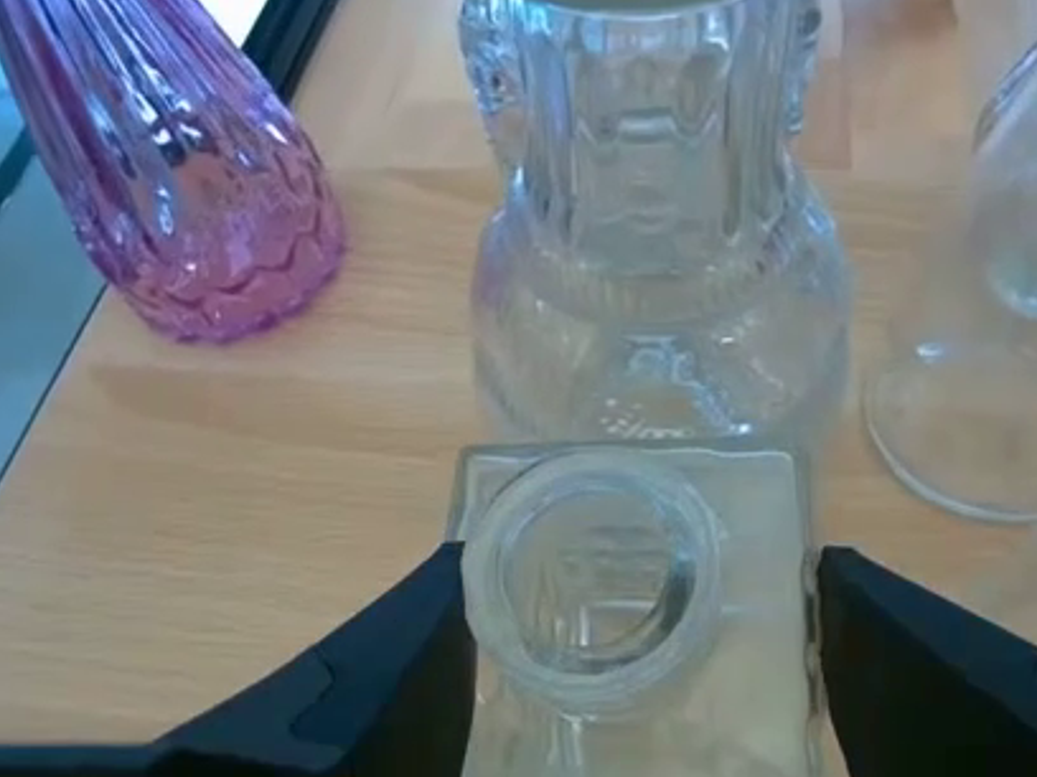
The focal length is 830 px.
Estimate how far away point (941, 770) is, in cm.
7.5
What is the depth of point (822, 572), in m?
0.102
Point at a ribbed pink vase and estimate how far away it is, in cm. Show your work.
Pixel: (171, 146)
Edges: (55, 182), (263, 82)
Apparent size = √((263 - 55)² + (182 - 82)²) = 231 px
True size ≈ 5.6 cm
Distance from the camera = focal length · true size / apparent size = 830 · 5.6 / 231 = 20.1 cm
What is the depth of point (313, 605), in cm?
19.2
